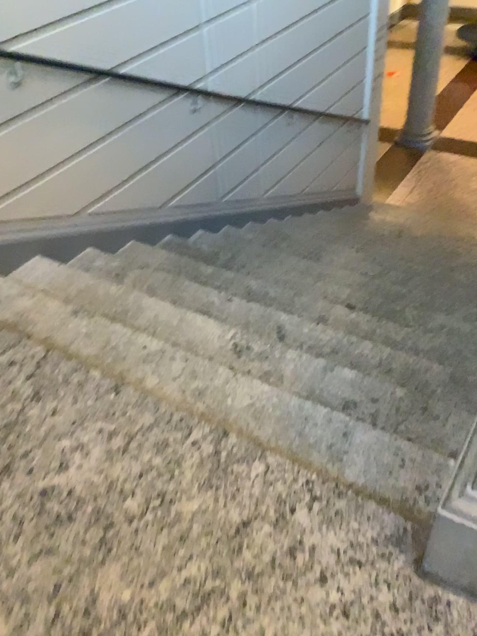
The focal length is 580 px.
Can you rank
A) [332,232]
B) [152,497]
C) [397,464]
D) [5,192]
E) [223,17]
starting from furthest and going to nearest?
[332,232] → [223,17] → [5,192] → [397,464] → [152,497]

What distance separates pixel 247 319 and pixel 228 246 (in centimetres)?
136

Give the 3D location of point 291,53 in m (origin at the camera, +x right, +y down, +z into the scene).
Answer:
(0.42, -2.13, 4.67)

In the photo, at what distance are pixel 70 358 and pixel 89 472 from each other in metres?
0.53

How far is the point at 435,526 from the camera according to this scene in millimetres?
1175

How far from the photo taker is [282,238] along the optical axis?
4401 millimetres

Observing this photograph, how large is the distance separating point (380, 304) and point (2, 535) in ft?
7.68

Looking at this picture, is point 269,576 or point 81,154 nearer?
point 269,576

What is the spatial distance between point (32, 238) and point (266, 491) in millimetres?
2009

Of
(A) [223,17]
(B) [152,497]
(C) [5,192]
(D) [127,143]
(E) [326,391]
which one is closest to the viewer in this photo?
(B) [152,497]

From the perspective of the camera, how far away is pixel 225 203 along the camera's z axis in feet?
14.6

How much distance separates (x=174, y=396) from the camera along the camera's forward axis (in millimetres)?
1772

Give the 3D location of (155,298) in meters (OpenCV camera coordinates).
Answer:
(-0.39, -0.09, 2.70)

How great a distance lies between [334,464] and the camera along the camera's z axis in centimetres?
169

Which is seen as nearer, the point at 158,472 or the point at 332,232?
the point at 158,472

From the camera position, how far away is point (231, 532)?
1.40 m

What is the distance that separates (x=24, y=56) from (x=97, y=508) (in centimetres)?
207

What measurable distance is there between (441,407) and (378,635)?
1046mm

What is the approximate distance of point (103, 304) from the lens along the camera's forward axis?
8.32ft

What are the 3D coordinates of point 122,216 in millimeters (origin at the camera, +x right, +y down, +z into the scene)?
(-693, -605, 3457)

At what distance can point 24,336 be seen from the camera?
2151mm

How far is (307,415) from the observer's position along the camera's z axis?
1.87 metres

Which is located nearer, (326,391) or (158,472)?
(158,472)
